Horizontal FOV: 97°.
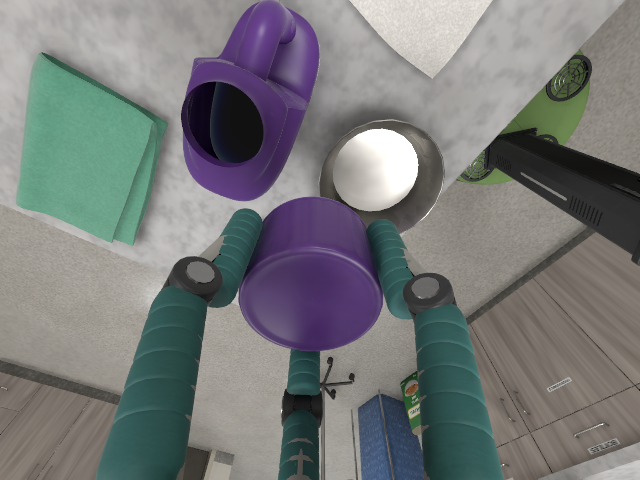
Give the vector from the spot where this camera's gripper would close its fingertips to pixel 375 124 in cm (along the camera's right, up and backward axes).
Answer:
(7.8, 16.7, -24.9)

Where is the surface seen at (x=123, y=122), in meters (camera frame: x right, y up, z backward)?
(-0.276, 0.165, -0.400)

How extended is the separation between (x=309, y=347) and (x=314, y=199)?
65 mm

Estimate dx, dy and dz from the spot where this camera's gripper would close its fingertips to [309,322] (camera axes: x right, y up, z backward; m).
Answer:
(0.000, -0.019, 0.014)

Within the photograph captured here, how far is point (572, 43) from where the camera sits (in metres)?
0.363

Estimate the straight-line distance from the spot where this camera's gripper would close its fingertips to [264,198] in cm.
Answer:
37.5

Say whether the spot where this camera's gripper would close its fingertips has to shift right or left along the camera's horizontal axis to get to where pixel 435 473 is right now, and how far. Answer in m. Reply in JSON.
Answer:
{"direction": "right", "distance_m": 0.025}

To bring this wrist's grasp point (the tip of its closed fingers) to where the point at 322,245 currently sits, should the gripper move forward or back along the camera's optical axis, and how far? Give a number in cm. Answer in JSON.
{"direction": "back", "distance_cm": 3.2}

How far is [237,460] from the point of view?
10.460 feet

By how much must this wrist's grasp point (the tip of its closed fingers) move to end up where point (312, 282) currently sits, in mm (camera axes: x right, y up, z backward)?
(1, -1, 25)

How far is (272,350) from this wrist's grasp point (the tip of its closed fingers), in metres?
2.188

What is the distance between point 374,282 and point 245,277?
47 mm

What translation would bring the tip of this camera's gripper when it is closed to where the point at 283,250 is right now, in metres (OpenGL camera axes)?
(-0.009, 0.010, 0.032)

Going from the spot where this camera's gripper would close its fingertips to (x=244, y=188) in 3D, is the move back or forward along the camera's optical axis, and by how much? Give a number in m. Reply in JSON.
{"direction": "forward", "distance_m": 0.117}

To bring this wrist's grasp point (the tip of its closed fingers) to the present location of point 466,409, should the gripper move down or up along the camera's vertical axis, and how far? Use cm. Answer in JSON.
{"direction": "down", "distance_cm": 2.0}

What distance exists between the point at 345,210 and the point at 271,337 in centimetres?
6.3

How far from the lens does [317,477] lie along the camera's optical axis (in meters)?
0.093

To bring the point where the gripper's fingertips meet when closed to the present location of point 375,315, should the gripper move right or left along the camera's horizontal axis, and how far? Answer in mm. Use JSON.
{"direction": "right", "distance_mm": 26}

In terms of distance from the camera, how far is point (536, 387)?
1.338m

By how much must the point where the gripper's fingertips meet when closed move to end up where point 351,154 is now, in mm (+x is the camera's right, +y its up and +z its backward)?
(52, 146, -310)
